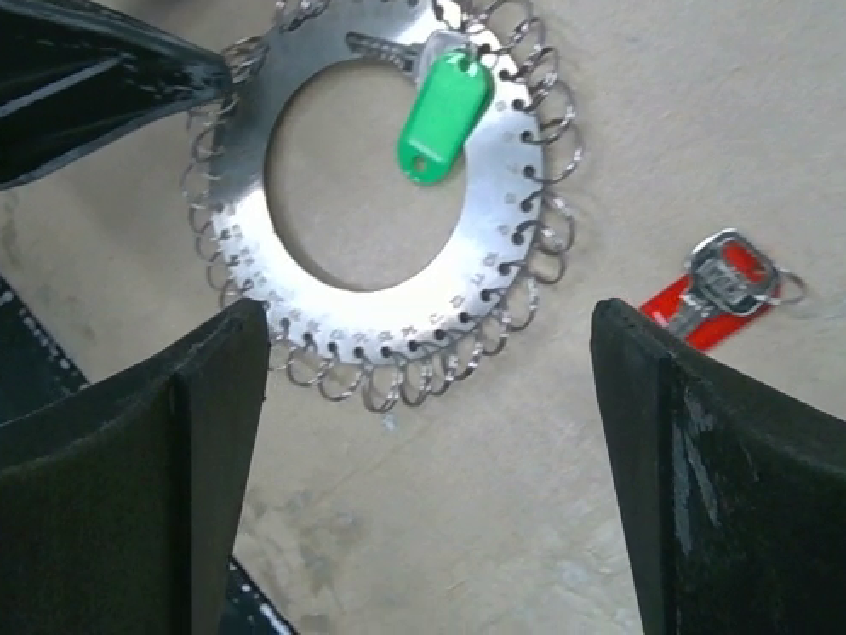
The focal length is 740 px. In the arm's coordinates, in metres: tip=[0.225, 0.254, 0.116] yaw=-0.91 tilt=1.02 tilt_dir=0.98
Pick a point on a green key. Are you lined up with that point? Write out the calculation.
Green key: at (451, 102)
Going straight down, the gripper lands at: (578, 297)
Error right in the picture ≈ -0.039 m
Error up in the picture ≈ 0.066 m
Picture right, in the arm's axes = (cos(yaw), sin(yaw)) = (cos(-0.91), sin(-0.91)) = (0.614, -0.790)
Picture up, in the arm's axes = (-sin(yaw), cos(yaw)) = (0.790, 0.614)
Move = error right × picture right + error up × picture up = -0.039 × (0.614, -0.790) + 0.066 × (0.790, 0.614) = (0.028, 0.071) m
Goal = tip + move = (0.225, 0.254) + (0.028, 0.071) = (0.253, 0.325) m
Distance to move = √(0.028² + 0.071²) = 0.076 m
Lined up (within 0.02 m)? 0.076 ≥ 0.02, so no
